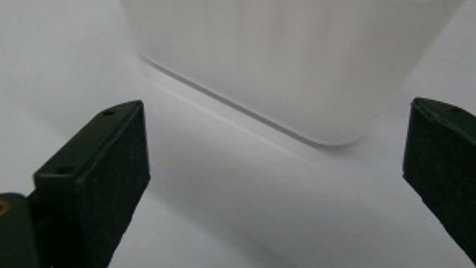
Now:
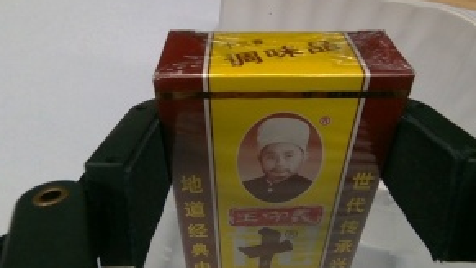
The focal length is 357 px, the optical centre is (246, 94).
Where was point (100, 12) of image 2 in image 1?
out of view
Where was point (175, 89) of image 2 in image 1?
moved
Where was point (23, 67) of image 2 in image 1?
out of view
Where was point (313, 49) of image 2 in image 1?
out of view
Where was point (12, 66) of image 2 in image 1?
out of view
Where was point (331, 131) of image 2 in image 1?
out of view
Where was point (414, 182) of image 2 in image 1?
on the gripper
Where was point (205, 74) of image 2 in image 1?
out of view
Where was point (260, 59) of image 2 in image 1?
out of view
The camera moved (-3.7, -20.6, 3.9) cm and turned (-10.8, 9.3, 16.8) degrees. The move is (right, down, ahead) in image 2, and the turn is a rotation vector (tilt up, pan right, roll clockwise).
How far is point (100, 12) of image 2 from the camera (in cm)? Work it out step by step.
Match in image 1: out of view, so can't triangulate
Depth by eye ≈ 27.1 cm
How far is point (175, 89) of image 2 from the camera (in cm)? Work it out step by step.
Match in image 1: it moved, so can't triangulate
Depth by eye ≈ 7.8 cm
